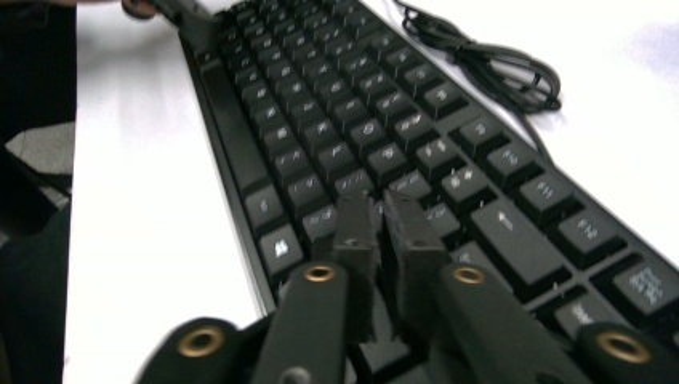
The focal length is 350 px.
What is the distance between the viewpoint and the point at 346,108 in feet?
0.58

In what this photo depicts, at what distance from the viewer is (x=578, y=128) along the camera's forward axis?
6.59 inches

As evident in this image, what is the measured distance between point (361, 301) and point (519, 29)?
0.22 m

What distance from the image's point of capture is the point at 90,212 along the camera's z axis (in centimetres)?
20.1

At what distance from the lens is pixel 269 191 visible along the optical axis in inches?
6.26

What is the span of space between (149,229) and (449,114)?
164mm

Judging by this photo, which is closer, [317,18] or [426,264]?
[426,264]

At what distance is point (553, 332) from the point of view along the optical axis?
4.16 inches

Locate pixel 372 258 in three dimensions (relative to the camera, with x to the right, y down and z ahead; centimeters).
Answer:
(0.7, 1.4, 7.6)

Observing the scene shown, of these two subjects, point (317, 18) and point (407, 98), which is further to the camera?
point (317, 18)

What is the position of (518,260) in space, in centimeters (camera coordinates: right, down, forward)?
(6.0, 2.3, 11.7)

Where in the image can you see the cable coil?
(487,55)

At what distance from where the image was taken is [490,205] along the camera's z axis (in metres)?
0.13

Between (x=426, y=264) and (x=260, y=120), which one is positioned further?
(x=260, y=120)

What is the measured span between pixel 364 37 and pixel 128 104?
17.8 centimetres

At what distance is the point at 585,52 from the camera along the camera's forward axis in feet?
0.65

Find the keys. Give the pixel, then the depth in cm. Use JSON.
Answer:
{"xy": [345, 104], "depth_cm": 18.0}

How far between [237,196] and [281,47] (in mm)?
120

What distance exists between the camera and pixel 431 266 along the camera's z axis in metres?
0.07
